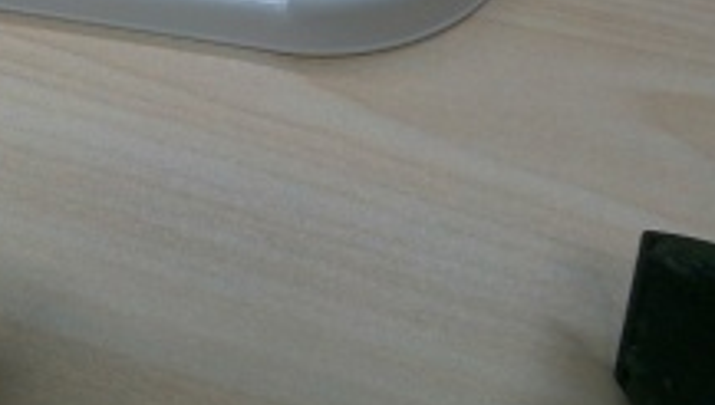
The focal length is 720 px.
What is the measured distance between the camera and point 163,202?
10.8cm

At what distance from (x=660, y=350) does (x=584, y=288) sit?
0.03m

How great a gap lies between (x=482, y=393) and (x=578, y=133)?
0.159 feet

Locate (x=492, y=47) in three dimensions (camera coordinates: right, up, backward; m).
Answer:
(0.023, 0.027, -0.133)

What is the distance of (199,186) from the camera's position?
11.1cm

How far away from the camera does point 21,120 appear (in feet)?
0.36

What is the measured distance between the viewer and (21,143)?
10.9cm

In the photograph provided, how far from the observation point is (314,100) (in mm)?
122

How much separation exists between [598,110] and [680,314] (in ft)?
0.18

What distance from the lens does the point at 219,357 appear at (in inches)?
3.88

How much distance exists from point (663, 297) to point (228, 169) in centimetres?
6.2

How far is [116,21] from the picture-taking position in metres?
0.12

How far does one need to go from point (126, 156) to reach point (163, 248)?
1.8cm

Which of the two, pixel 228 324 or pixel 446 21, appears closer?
pixel 228 324

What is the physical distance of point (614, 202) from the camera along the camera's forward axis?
12.1 cm

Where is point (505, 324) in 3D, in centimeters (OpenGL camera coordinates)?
(2.1, -1.8, -10.8)

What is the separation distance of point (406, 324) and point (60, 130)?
63 mm

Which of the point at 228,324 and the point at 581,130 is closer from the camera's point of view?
the point at 228,324

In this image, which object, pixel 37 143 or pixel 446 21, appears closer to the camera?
pixel 37 143

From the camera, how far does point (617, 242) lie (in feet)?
0.39

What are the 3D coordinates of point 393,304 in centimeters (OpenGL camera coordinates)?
(0.5, -1.5, -10.7)
